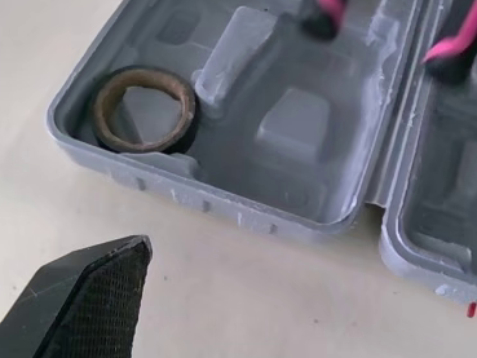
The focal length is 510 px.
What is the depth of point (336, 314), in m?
0.18
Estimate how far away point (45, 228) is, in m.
0.18
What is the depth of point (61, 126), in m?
0.18
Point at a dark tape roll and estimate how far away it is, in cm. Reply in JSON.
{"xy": [106, 97], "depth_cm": 19.9}
